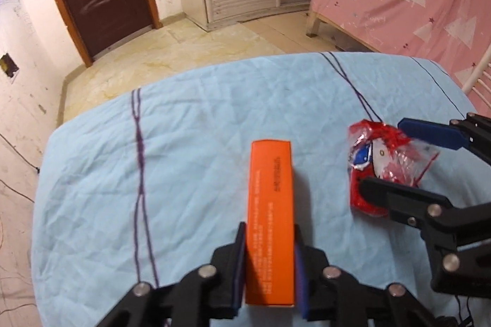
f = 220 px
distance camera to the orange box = 9.5 centimetres.
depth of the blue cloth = 16.1 centimetres.
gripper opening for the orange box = 2.3 centimetres.
